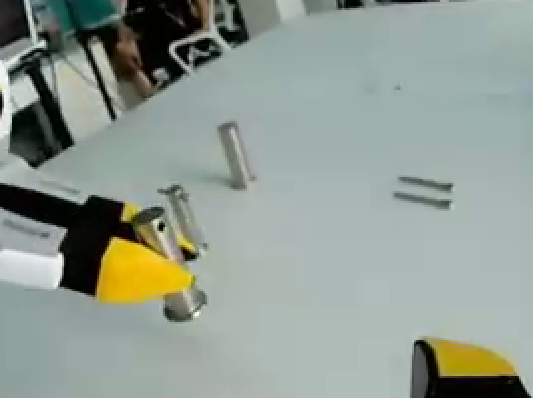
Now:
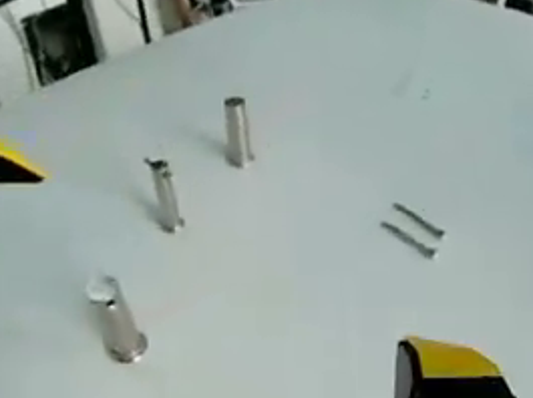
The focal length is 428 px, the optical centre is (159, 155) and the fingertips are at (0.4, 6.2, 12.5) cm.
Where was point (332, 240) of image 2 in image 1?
[350, 222]
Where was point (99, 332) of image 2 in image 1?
[136, 355]
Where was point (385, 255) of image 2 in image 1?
[401, 219]
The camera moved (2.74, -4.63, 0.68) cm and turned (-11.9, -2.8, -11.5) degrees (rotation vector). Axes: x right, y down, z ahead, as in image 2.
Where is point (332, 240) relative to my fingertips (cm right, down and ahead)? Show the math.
In image 1: (350, 222)
Lens distortion: noticeable, but triangulation still works here
Corrected for the turn = (350, 222) rotated by (11.9, 2.8, 11.5) degrees = (363, 172)
Shift in y = 172 - 240 = -68 px
Pixels from centre = 172 - 155 = 17 px
Depth = (focal length * move down - pixels from centre * move ahead) / shift = (428 * (-4.63) - 17 * 0.68) / (-68) = (-1981.64 - 11.56) / (-68) = -1993.2 / (-68) = 29.3 cm
Right of the camera ~ 12.8 cm
Down from the camera ~ 6.2 cm
From the fingertips = (right, down, depth) - fingertips = (12.8, 6.2, 29.3) - (0.4, 6.2, 12.5) = (12.4, 0.0, 16.8) cm
Would the fingertips close on that exact spot? no
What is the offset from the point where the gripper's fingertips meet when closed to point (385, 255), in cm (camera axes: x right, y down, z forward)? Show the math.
In image 1: (401, 219)
Lens distortion: noticeable, but triangulation still works here
Corrected for the turn = (401, 219) rotated by (11.9, 2.8, 11.5) degrees = (415, 180)
Shift in y = 180 - 255 = -75 px
Pixels from centre = 180 - 155 = 25 px
Depth = (focal length * move down - pixels from centre * move ahead) / shift = (428 * (-4.63) - 25 * 0.68) / (-75) = (-1981.64 - 17) / (-75) = -1998.64 / (-75) = 26.6 cm
Right of the camera ~ 16.0 cm
Down from the camera ~ 7.1 cm
From the fingertips = (right, down, depth) - fingertips = (16.0, 7.1, 26.6) - (0.4, 6.2, 12.5) = (15.6, 0.9, 14.1) cm
Would the fingertips close on that exact spot? no
